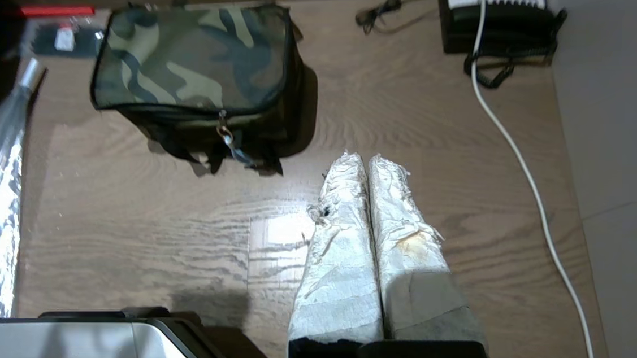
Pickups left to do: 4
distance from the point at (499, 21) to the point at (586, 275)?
about 480 millimetres

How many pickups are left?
4 pickups.

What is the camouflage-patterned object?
A zippered bag.

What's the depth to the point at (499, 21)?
about 667 millimetres

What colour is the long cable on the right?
The cable is white.

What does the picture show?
Two gripper fingers wrapped in worn white tape reach over a wood-look floor with a camouflage bag, a white cable and a few other items around.

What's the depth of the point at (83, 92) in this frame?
about 801 millimetres

